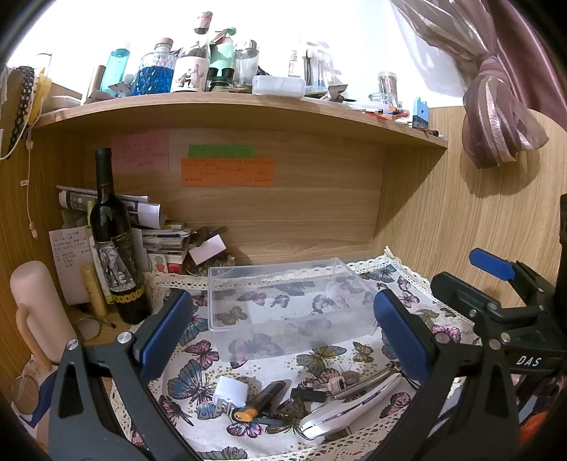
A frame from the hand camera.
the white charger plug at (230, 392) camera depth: 0.183 metres
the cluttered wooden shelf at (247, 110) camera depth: 0.257 metres
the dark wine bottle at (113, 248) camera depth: 0.247 metres
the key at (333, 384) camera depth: 0.227 metres
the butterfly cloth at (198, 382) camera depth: 0.211 metres
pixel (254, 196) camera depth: 0.487 metres
